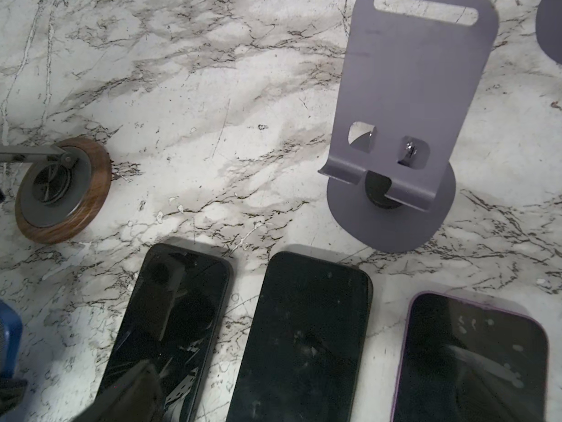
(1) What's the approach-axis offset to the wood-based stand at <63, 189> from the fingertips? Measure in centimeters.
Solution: 18.1 cm.
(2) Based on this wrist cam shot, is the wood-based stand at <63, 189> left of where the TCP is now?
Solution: Yes.
